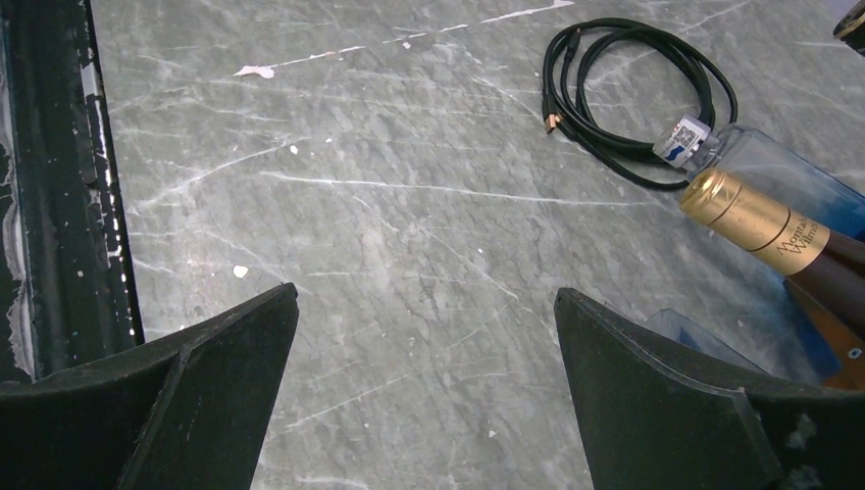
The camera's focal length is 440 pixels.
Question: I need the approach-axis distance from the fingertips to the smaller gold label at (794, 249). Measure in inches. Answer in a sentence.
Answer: The smaller gold label at (794, 249) lies ahead of the gripper tips, along the gripper axis, by 2.2 in.

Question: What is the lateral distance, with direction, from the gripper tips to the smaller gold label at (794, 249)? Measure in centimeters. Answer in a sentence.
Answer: Measured left/right from the fingertips, the smaller gold label at (794, 249) sits 18.0 cm right.

